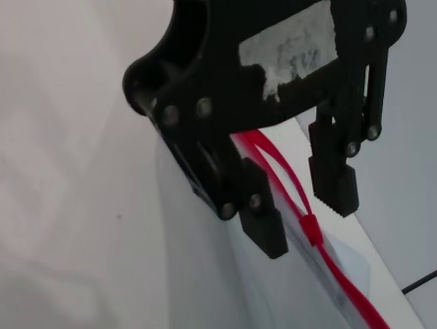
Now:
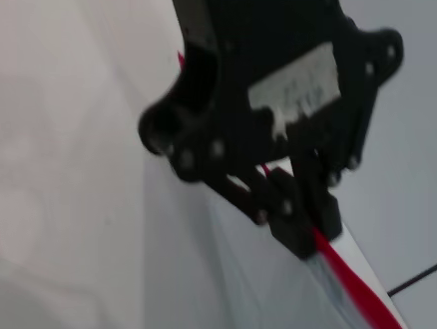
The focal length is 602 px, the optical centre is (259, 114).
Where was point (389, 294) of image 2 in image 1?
[404, 291]
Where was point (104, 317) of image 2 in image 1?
[106, 308]
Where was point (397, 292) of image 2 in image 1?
[412, 289]
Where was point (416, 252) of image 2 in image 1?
[431, 249]
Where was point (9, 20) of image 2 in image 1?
[17, 9]
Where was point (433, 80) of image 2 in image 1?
out of view
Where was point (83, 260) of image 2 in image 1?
[86, 250]
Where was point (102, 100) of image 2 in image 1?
[110, 90]
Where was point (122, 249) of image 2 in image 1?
[126, 240]
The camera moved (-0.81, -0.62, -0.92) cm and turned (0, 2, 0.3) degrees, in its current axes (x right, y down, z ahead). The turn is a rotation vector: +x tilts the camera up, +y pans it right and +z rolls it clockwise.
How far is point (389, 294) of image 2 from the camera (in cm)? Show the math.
Match in image 1: (404, 291)
Lens distortion: small
Without the rotation = (404, 291) rotated by (0, -2, -0.3) degrees = (383, 289)
Parallax in x = 383 - 389 = -6 px, too small to triangulate
Depth by eye ≈ 48.9 cm
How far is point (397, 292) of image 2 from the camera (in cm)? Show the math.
Match in image 1: (412, 289)
Lens distortion: small
Without the rotation = (412, 289) rotated by (0, -2, -0.3) degrees = (391, 287)
Parallax in x = 391 - 397 = -6 px, too small to triangulate
Depth by eye ≈ 48.6 cm
